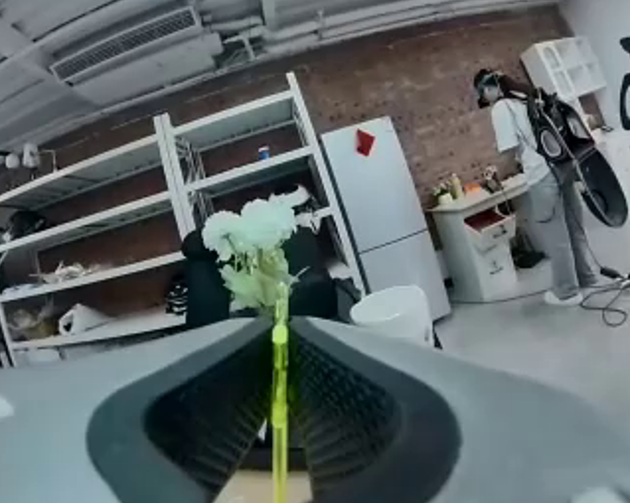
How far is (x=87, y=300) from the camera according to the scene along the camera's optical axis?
2.41 metres

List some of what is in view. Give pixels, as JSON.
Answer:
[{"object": "thin yellow-green star stick", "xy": [279, 464]}]

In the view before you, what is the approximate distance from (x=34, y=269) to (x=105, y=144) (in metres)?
1.51

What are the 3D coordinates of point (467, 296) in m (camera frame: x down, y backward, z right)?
(0.401, -2.358, 1.218)

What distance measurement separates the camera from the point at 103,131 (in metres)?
2.32

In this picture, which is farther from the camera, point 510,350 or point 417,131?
point 417,131

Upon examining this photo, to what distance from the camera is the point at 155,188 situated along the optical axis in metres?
2.41

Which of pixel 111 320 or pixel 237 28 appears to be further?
pixel 111 320

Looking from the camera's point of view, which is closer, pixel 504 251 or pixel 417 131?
pixel 504 251

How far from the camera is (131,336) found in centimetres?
212.0

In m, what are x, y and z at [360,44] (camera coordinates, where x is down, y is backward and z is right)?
(-1.947, -2.386, 0.483)

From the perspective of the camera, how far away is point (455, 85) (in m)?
2.47

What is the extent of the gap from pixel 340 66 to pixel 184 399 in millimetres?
2917

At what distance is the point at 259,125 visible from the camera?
2.24 m

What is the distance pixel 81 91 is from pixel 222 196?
5.097 feet

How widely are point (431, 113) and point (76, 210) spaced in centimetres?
354.7

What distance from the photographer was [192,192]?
1.91 m

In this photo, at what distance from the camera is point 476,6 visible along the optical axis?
2263 millimetres
